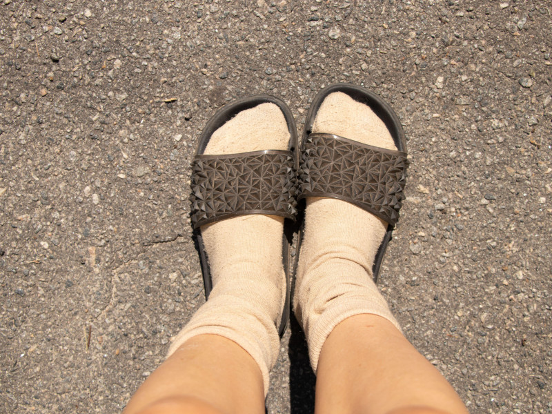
**Estimate the sandal at 245,186's real width, not how big it looks in the image.**
4.0 in

**Estimate the pair of sandals's real width, not how big it looks in the image.**
8.5 in

**How far does the dark sandal footbed at 288,223 extend at its longest?**
9.7 in

**Of the dark sandal footbed at 288,223 and the sock cuff at 232,337, which is a longer way from the camera?**
the dark sandal footbed

**Can you estimate how long the sandal at 245,186 is?**
9.3 in

